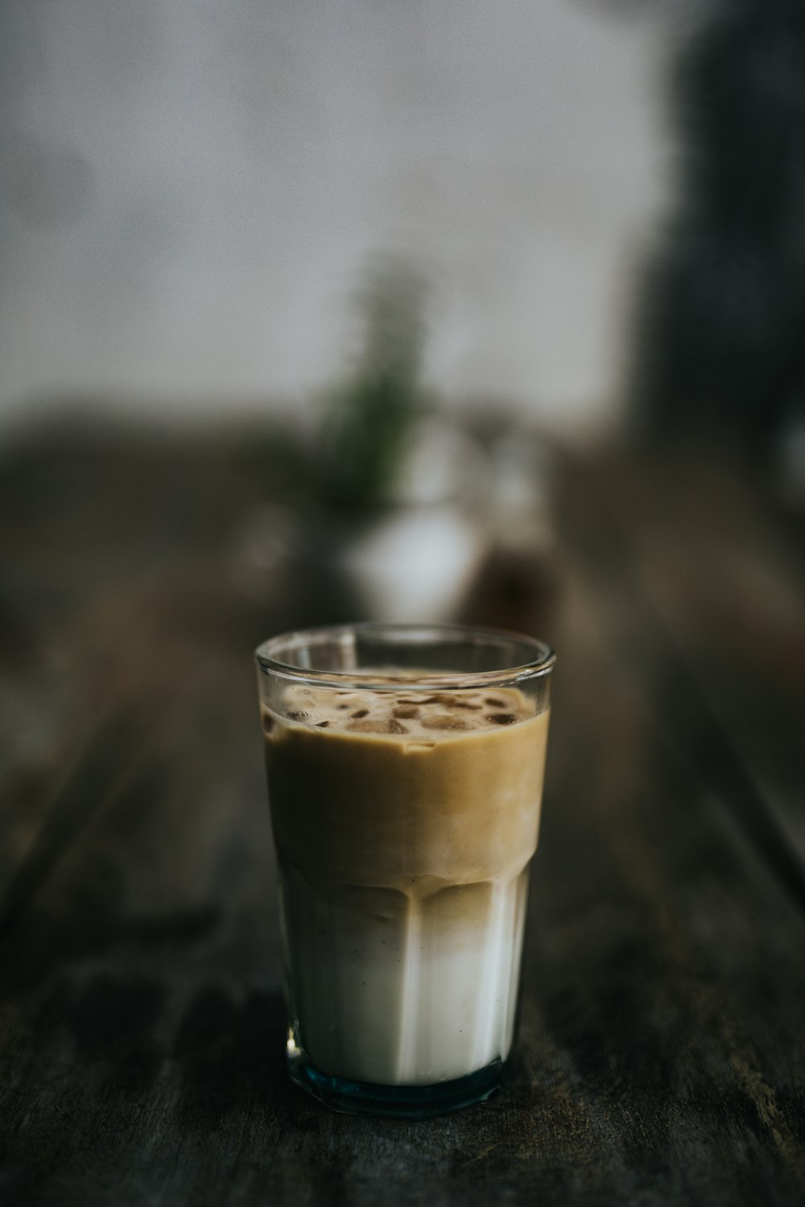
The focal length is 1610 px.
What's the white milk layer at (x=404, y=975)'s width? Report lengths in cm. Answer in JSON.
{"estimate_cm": 6.5}
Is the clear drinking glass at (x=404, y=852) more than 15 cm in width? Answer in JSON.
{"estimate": false}
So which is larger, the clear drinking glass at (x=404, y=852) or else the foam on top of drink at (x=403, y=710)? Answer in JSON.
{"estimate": "clear drinking glass"}
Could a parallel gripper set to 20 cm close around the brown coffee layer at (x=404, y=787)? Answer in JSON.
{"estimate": true}
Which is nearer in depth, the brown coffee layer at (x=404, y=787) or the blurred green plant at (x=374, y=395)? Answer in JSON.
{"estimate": "brown coffee layer"}
